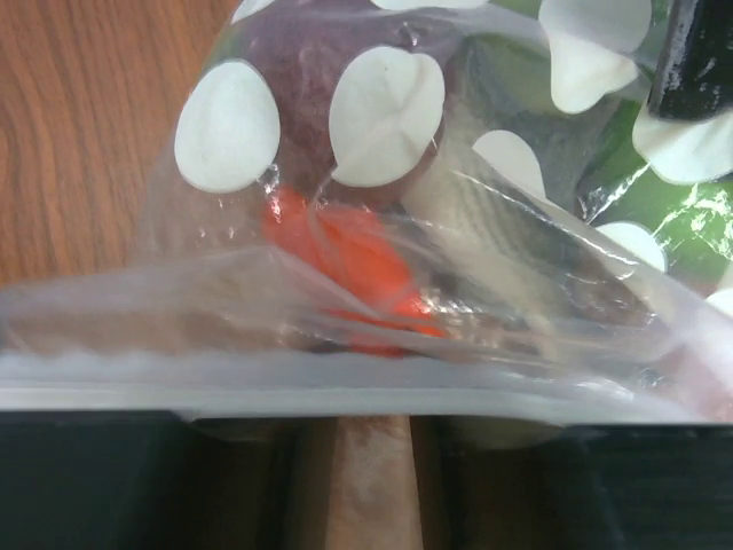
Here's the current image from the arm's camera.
> What's the spacing between the jaw tips and the bag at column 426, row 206?
The Euclidean distance from the gripper fingertips to the bag is 52 millimeters.
